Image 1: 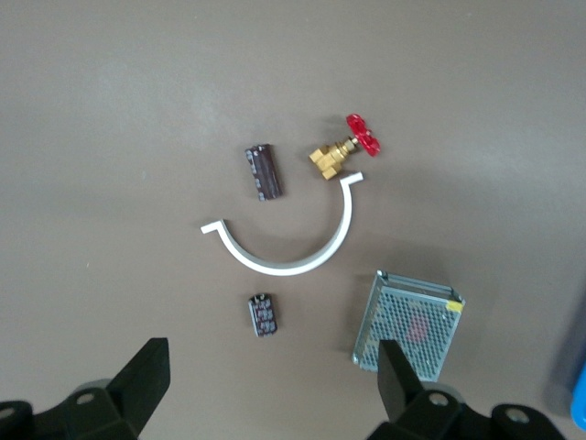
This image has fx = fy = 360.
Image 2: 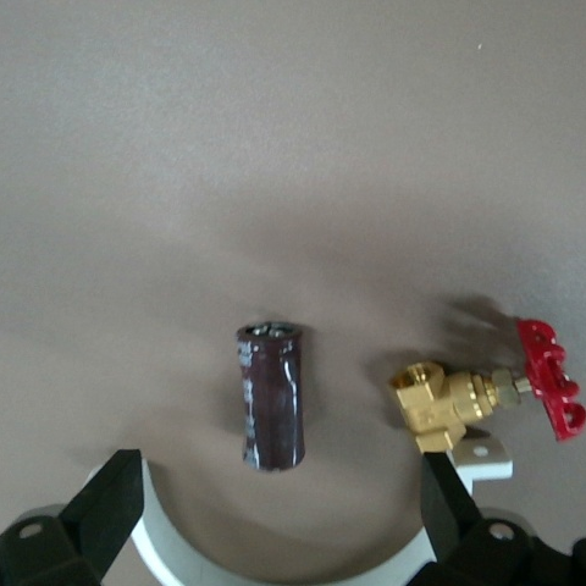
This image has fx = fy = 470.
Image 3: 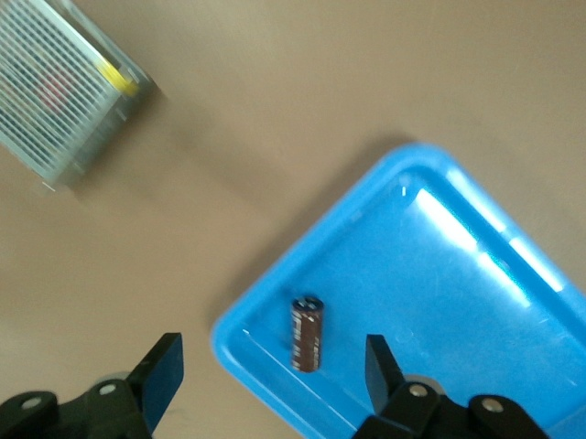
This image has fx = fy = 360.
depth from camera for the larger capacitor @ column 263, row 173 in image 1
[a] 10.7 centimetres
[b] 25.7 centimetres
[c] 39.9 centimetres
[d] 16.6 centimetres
[c]

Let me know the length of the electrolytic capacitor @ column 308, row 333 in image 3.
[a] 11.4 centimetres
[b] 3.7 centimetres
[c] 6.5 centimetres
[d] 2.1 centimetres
[c]

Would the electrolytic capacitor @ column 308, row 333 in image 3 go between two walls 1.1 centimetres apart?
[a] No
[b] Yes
[a]

